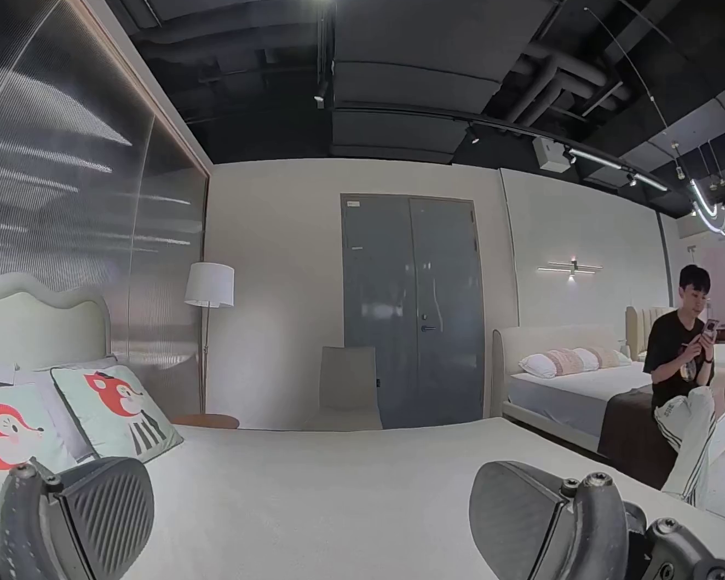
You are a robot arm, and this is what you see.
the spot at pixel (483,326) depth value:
3.1 metres
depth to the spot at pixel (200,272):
2.0 metres
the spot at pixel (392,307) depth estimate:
3.0 metres
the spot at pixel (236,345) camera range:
2.7 metres
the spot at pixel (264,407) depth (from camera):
2.6 metres
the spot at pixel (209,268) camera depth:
2.0 metres
